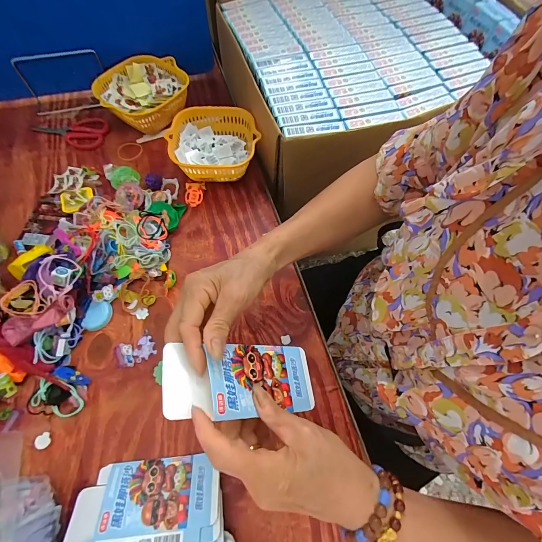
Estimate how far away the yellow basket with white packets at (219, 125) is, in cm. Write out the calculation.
Opposite edges: (164, 137), (261, 137)
Physical size ~ 16.4 cm
Apparent size = 261 - 164 = 97 px
Focal length ~ 300 px
Distance = focal length * physical size / apparent size = 300 * 16.4 / 97 = 50.7 cm
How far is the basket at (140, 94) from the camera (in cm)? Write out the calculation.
Opposite edges: (91, 89), (187, 89)
Physical size ~ 18.1 cm
Apparent size = 187 - 91 = 96 px
Distance = focal length * physical size / apparent size = 300 * 18.1 / 96 = 56.6 cm
